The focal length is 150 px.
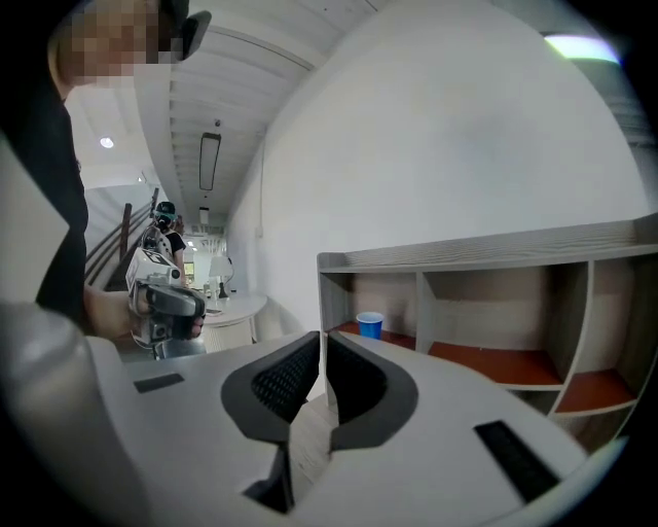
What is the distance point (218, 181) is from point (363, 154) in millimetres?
3085

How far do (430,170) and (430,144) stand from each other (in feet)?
0.271

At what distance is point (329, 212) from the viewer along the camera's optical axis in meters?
0.657

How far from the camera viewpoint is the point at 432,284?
0.313 m

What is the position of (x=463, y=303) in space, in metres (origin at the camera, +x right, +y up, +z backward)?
(0.321, -0.103, -0.293)

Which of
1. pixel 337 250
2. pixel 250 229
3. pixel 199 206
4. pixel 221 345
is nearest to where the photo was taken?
pixel 337 250

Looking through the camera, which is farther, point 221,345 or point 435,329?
point 221,345

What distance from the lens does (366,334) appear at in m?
0.377

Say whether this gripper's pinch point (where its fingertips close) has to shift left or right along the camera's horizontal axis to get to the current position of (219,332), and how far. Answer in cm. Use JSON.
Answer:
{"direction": "left", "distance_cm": 58.0}

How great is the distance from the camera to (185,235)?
3727 millimetres

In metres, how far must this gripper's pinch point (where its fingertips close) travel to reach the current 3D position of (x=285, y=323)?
1.050

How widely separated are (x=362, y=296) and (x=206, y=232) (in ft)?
17.041

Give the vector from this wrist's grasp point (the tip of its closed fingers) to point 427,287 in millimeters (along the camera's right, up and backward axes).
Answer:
(211, -4, -179)

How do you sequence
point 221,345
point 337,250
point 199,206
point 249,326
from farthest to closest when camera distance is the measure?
1. point 199,206
2. point 249,326
3. point 221,345
4. point 337,250

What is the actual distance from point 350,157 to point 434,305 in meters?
0.597

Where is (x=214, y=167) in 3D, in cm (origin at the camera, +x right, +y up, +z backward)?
(-141.0, 114.9, -149.4)

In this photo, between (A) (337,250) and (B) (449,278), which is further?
(A) (337,250)

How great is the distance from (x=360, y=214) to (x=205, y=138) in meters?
1.693

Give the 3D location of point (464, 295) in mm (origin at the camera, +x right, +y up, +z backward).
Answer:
(321, -85, -292)

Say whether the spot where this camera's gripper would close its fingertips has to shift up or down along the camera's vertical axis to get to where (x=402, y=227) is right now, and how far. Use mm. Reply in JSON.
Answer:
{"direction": "up", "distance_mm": 146}

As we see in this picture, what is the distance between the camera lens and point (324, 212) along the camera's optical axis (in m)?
0.683

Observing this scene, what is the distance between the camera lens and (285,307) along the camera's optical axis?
3.316 ft

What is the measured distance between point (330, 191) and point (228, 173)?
260.9 cm

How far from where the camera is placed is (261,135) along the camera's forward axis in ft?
4.927

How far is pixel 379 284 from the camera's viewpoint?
1.572 ft

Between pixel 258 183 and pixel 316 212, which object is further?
pixel 258 183

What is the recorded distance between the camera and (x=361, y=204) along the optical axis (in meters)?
0.529
